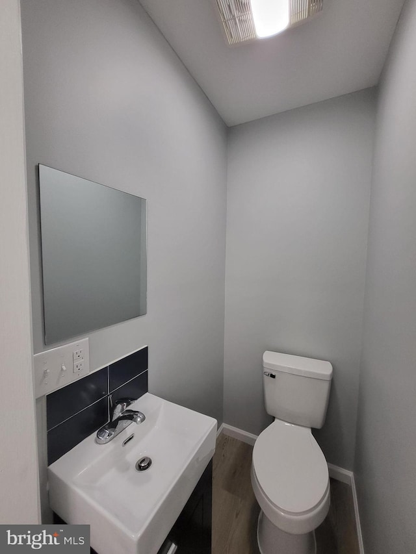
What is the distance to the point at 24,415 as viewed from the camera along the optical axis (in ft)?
1.54

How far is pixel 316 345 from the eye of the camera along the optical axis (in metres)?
1.60

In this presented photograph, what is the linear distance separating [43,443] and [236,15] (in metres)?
1.86

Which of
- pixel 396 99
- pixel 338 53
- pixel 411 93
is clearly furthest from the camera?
pixel 338 53

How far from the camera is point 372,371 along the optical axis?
1.15 metres

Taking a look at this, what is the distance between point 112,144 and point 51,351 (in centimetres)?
82

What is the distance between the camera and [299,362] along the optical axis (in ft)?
5.09

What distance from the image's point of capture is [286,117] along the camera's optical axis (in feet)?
5.28

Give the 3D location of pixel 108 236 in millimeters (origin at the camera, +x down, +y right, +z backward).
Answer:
(-171, -422, -937)

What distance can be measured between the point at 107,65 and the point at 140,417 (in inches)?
54.7

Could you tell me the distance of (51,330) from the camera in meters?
0.74

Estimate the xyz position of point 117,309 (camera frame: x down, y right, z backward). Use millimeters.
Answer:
(144, -402, -976)

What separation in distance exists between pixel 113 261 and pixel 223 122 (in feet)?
5.01

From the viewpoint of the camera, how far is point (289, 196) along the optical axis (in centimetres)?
163

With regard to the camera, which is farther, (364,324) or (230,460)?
(230,460)

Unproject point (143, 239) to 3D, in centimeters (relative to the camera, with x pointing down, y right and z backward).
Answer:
(-18, -32, -108)

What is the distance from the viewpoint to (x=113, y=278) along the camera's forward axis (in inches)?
38.2

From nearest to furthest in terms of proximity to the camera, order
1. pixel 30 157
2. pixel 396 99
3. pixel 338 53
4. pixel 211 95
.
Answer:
pixel 30 157, pixel 396 99, pixel 338 53, pixel 211 95

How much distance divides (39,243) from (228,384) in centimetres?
180

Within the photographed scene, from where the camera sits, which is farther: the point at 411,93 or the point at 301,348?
the point at 301,348

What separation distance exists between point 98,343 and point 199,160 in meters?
1.27

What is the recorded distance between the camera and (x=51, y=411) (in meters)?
0.75
